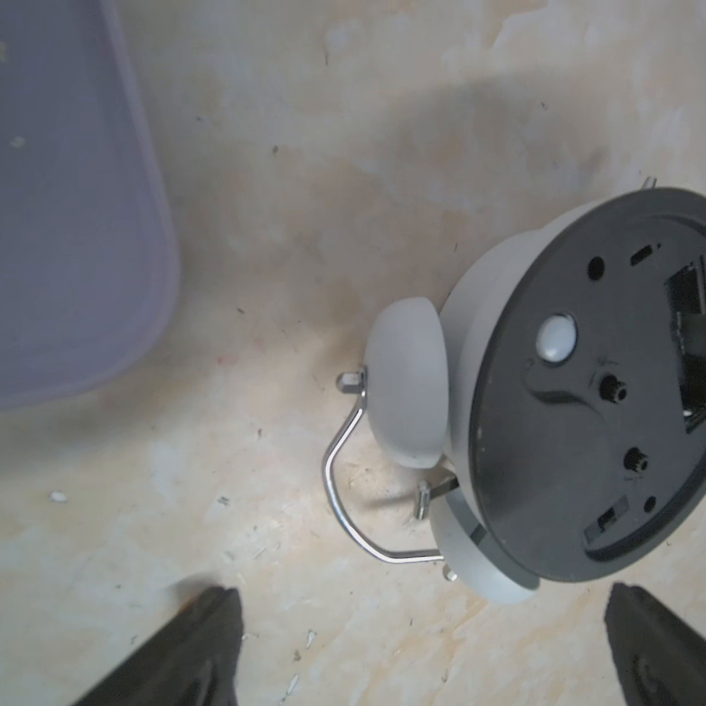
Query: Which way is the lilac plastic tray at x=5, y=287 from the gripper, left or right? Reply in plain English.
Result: Left, as far as I can tell.
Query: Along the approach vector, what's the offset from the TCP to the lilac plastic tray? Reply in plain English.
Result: The lilac plastic tray: 3.3 centimetres.
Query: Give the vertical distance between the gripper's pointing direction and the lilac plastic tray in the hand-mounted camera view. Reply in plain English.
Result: Moving 6.1 centimetres up aligns it.
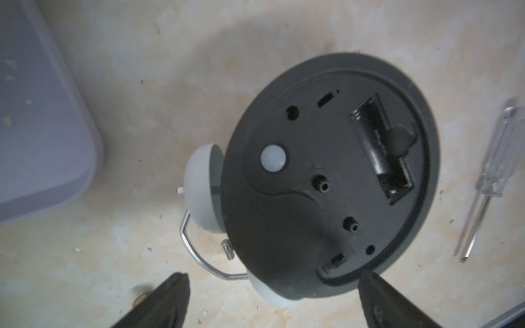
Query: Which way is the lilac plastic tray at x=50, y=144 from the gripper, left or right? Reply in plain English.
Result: Left, as far as I can tell.
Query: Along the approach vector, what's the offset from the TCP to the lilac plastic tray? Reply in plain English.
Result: The lilac plastic tray: 3.8 centimetres.
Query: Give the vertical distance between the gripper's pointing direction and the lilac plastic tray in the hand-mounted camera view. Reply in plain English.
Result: Moving 5.4 centimetres up aligns it.
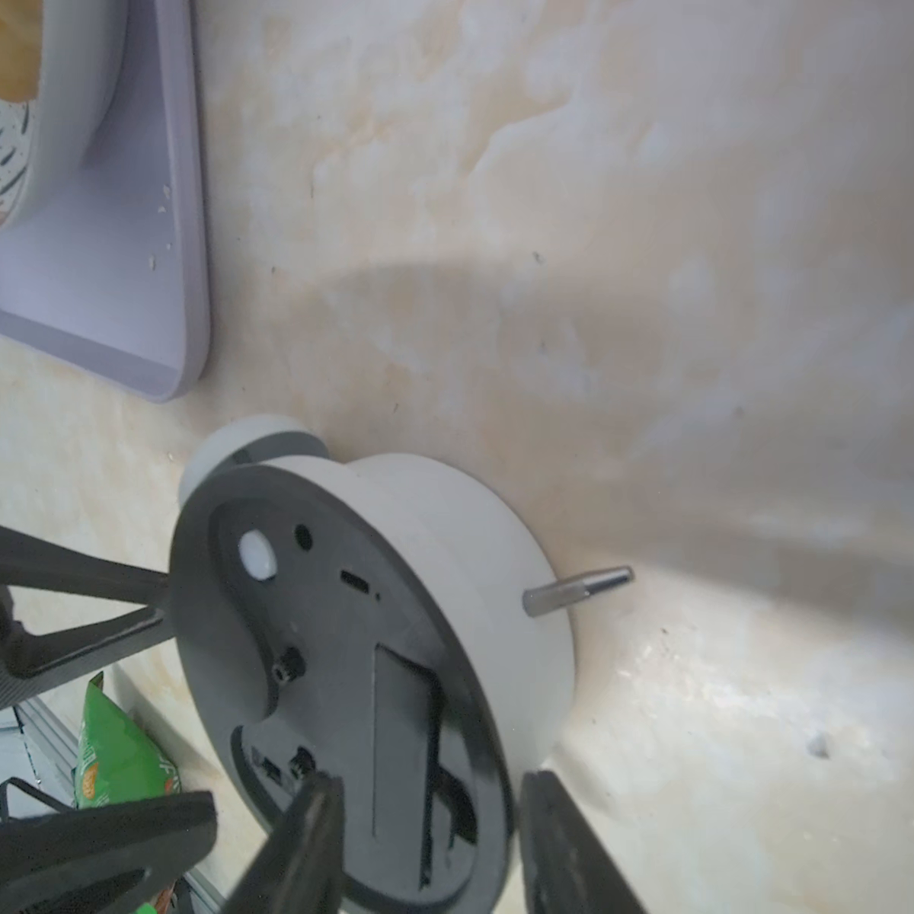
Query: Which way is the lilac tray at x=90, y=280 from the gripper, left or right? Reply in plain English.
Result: Left, as far as I can tell.
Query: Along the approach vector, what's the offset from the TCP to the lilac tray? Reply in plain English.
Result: The lilac tray: 19.9 centimetres.
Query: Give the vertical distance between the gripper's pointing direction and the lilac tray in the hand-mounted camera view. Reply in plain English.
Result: Moving 6.0 centimetres up aligns it.
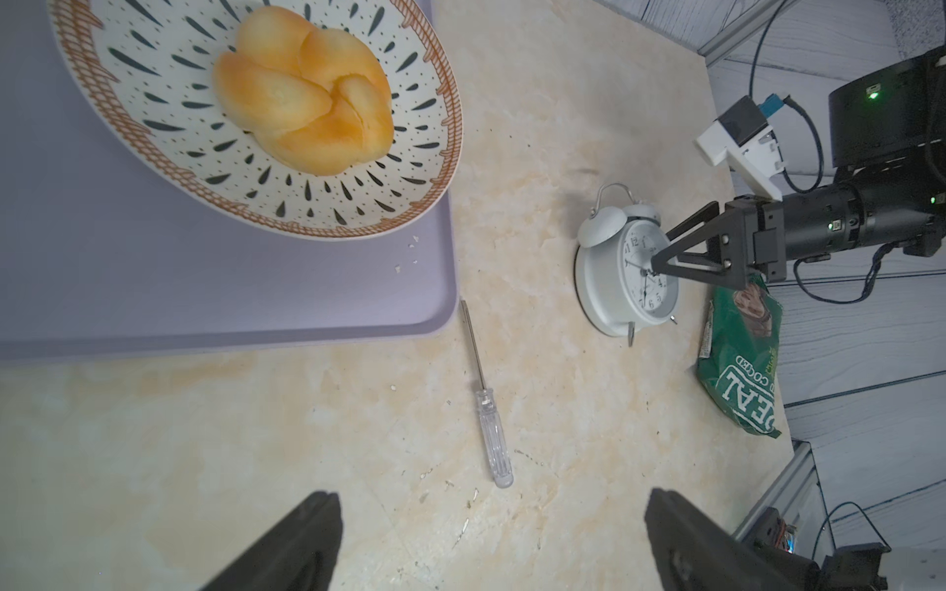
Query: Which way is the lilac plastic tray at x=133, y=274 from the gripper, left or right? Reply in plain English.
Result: Left, as far as I can tell.
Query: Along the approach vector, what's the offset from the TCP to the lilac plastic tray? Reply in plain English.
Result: The lilac plastic tray: 9.5 centimetres.
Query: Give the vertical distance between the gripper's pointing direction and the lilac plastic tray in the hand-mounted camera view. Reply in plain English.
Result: Moving 2.8 centimetres up aligns it.
